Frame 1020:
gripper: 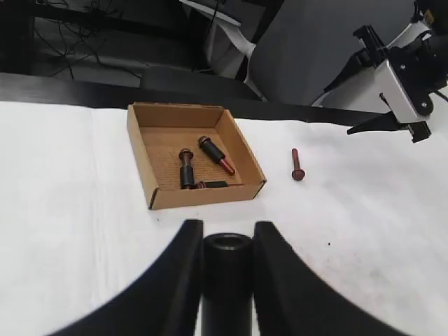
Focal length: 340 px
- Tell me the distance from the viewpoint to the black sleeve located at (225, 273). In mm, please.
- 104 millimeters
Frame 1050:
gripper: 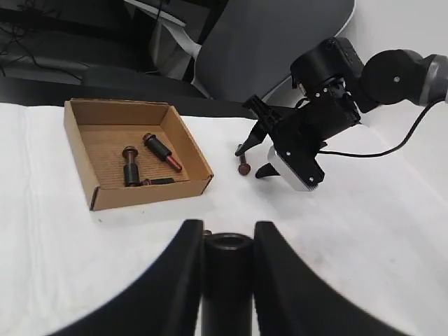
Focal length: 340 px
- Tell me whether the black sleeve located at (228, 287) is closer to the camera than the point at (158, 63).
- yes
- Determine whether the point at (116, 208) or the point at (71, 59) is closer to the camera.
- the point at (116, 208)
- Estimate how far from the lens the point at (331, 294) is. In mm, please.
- 74 millimeters
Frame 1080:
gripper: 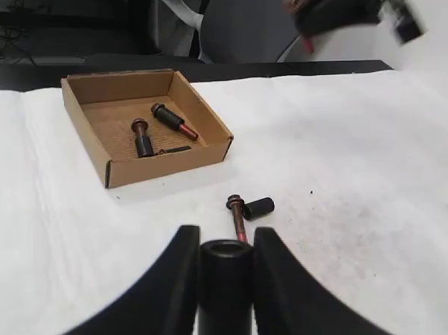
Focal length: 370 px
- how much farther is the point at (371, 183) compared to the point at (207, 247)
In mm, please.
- 393 millimeters
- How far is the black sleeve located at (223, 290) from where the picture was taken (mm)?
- 106 millimeters
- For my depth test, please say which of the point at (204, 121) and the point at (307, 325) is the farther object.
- the point at (204, 121)
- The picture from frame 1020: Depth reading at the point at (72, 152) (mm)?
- 430 millimeters
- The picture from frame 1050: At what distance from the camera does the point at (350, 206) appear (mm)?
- 604 millimeters
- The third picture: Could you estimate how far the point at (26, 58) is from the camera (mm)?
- 1725 millimeters
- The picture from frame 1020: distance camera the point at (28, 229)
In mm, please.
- 343 millimeters
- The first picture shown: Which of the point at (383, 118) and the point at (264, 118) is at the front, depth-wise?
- the point at (383, 118)
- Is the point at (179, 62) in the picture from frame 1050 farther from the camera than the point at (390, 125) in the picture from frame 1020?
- yes
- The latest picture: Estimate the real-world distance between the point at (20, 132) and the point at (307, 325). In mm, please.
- 419 millimeters
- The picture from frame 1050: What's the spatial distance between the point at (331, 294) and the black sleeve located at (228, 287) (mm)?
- 39 millimeters
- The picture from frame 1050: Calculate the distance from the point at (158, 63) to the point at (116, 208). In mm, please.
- 1709 millimeters
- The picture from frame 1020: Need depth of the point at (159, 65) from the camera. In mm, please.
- 1999 millimeters
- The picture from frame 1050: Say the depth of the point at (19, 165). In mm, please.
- 395 millimeters
